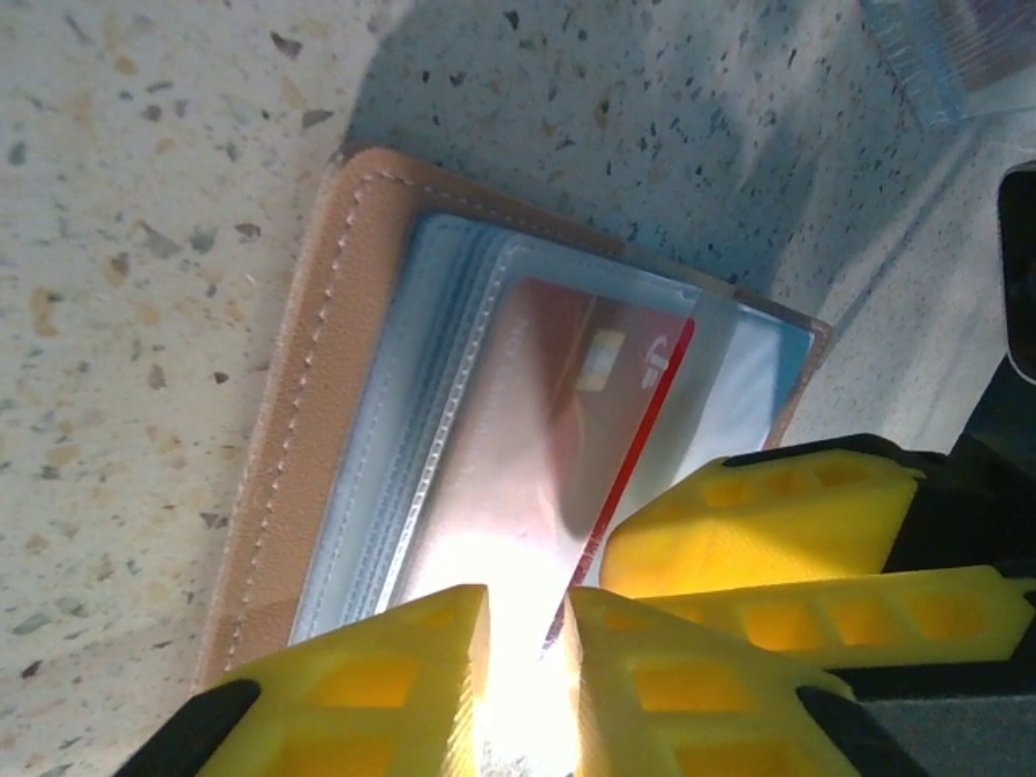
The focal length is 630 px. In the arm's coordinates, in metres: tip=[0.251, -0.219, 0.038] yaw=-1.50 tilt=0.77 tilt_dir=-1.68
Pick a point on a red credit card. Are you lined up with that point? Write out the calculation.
Red credit card: pixel (559, 421)
Where the gripper would land if lowered vertically: (460, 558)
Offset right in the image ≈ 0.021 m
Offset up in the image ≈ 0.017 m
Image right, in the arm's axes = (cos(yaw), sin(yaw)) = (cos(-1.50), sin(-1.50)) = (0.071, -0.997)
Image up, in the arm's axes = (-sin(yaw), cos(yaw)) = (0.997, 0.071)
Move = offset right × image right + offset up × image up = 0.021 × (0.071, -0.997) + 0.017 × (0.997, 0.071) = (0.018, -0.020) m
Target = tip + move = (0.251, -0.219) + (0.018, -0.020) = (0.269, -0.239) m
Length of the move = √(0.018² + (-0.020)²) = 0.027 m
Lined up (within 0.02 m)? 0.027 ≥ 0.02, so no
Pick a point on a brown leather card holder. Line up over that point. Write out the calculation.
Brown leather card holder: pixel (308, 405)
Where the gripper would land if lowered vertically: (460, 558)
Offset right in the image ≈ -0.016 m
Offset up in the image ≈ 0.034 m
Image right, in the arm's axes = (cos(yaw), sin(yaw)) = (cos(-1.50), sin(-1.50)) = (0.071, -0.997)
Image up, in the arm's axes = (-sin(yaw), cos(yaw)) = (0.997, 0.071)
Move = offset right × image right + offset up × image up = -0.016 × (0.071, -0.997) + 0.034 × (0.997, 0.071) = (0.033, 0.018) m
Target = tip + move = (0.251, -0.219) + (0.033, 0.018) = (0.284, -0.201) m
Length of the move = √(0.033² + 0.018²) = 0.038 m
Already lined up (within 0.02 m)? 0.038 ≥ 0.02, so no
